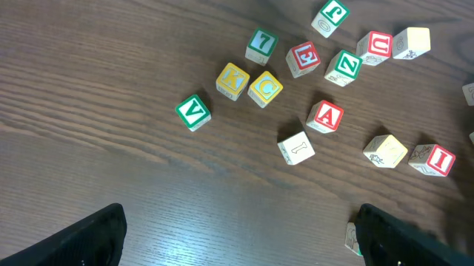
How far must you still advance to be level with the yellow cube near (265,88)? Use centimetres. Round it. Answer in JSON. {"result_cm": 21}
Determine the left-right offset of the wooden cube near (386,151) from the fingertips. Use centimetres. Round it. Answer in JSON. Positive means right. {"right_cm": 18}
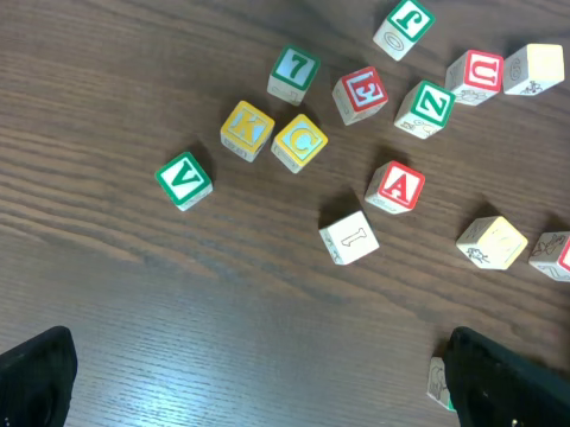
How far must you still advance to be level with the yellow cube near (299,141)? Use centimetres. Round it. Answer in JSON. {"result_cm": 21}
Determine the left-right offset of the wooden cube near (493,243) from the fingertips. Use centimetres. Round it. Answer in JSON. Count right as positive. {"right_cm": 18}
